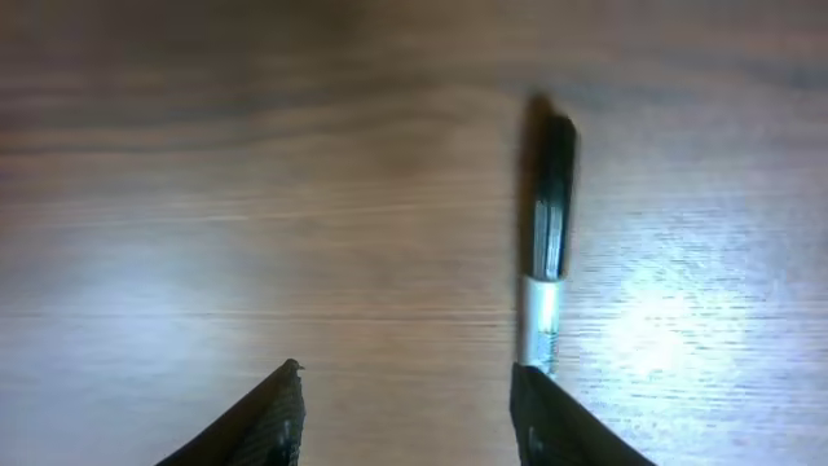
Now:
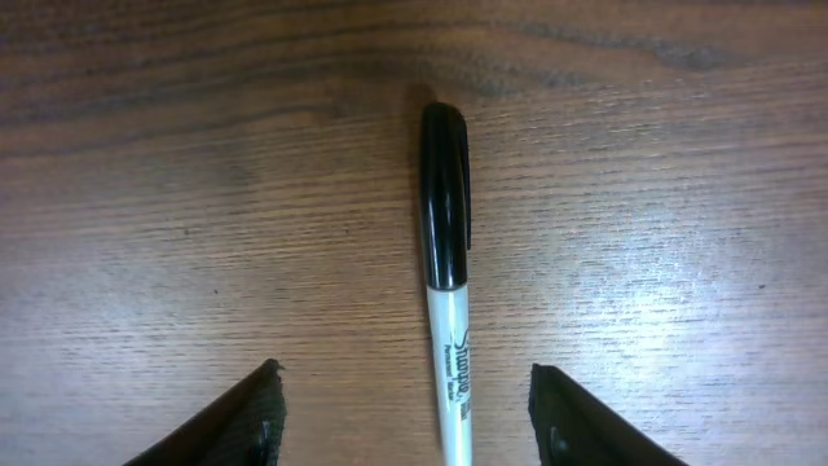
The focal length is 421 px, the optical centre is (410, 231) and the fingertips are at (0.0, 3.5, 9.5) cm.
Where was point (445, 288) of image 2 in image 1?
[546, 280]
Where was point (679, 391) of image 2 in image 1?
[750, 383]
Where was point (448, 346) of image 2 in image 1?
[541, 332]
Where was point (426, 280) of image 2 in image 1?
[527, 271]
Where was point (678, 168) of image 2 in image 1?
[773, 179]
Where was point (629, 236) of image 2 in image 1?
[718, 238]
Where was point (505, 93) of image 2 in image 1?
[620, 107]
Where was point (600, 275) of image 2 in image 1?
[686, 273]
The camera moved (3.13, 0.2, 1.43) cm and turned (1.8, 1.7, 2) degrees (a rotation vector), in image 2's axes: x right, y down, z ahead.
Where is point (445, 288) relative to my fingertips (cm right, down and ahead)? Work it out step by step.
Same point in image 1: (546, 280)
Lens distortion: small
Corrected for the turn = (546, 280) rotated by (-1.8, -1.7, -2) degrees = (535, 288)
Disparity in x = 535 − 445 = 90 px
Pixels from centre = 535 − 410 = 125 px
Depth = (focal length × move right − pixels from centre × move ahead) / disparity = (421 × 3.13 − 125 × 1.43) / 90 = (1317.73 − 178.75) / 90 = 1138.98 / 90 = 12.7 cm
Right of the camera = (x − centre x) × depth / focal length = (445 − 410) × 12.7 / 421 = 1.1 cm
Down from the camera = (y − centre y) × depth / focal length = (288 − 231) × 12.7 / 421 = 1.7 cm
Offset = (right, down, depth) − fingertips = (1.1, 1.7, 12.7) − (0.0, 3.5, 9.5) = (1.1, -1.8, 3.2) cm
Is that point where the fingertips would close? no
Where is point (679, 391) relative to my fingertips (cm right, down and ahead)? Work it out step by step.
Same point in image 1: (750, 383)
Lens distortion: small
Corrected for the turn = (750, 383) rotated by (-1.8, -1.7, -2) degrees = (739, 383)
Disparity in x = 739 − 679 = 60 px
Pixels from centre = 739 − 410 = 329 px
Depth = (focal length × move right − pixels from centre × move ahead) / disparity = (421 × 3.13 − 329 × 1.43) / 60 = (1317.73 − 470.47) / 60 = 847.26 / 60 = 14.1 cm
Right of the camera ≈ 9.1 cm
Down from the camera ≈ 5.5 cm
Offset = (right, down, depth) − fingertips = (9.1, 5.5, 14.1) − (0.0, 3.5, 9.5) = (9.1, 2.0, 4.6) cm
Is that point where the fingertips would close? no
